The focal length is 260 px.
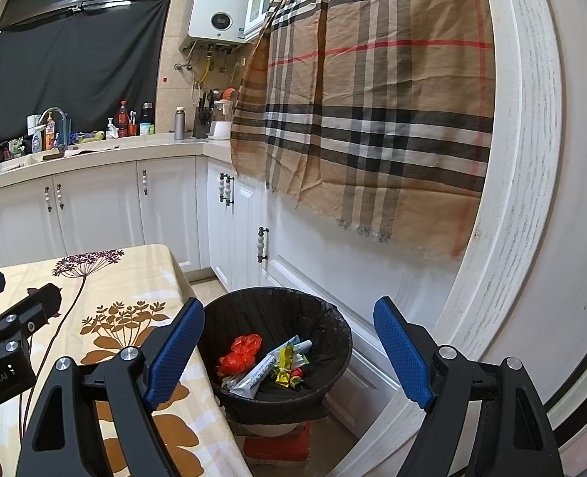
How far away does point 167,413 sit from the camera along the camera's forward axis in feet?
0.61

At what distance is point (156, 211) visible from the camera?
1.14 m

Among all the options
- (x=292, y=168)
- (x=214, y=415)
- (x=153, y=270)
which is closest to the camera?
(x=214, y=415)

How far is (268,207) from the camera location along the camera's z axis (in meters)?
0.77

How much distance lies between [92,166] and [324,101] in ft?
3.49

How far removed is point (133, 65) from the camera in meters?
1.18

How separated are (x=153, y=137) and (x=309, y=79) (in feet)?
4.72

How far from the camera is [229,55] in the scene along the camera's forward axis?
142.7 centimetres

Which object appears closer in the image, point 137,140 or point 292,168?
point 292,168

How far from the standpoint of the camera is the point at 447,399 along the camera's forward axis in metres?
0.05

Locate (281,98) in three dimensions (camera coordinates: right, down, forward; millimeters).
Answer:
(-26, -326, 534)

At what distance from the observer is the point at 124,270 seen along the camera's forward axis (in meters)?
0.40

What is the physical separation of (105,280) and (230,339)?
271mm

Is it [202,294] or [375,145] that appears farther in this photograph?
[202,294]

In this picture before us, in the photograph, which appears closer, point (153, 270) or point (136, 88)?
point (153, 270)

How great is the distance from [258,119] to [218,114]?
2.807 ft

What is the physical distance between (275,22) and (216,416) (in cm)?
79.7

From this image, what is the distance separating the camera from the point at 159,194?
44.17 inches

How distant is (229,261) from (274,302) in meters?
0.66

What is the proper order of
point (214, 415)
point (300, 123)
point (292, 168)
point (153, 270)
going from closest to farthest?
point (214, 415) < point (153, 270) < point (300, 123) < point (292, 168)

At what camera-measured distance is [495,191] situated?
0.11 metres

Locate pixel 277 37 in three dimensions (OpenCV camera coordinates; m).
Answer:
(-0.039, -0.503, 0.498)

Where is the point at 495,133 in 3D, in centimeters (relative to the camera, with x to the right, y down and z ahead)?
(11.9, -6.1, 10.6)
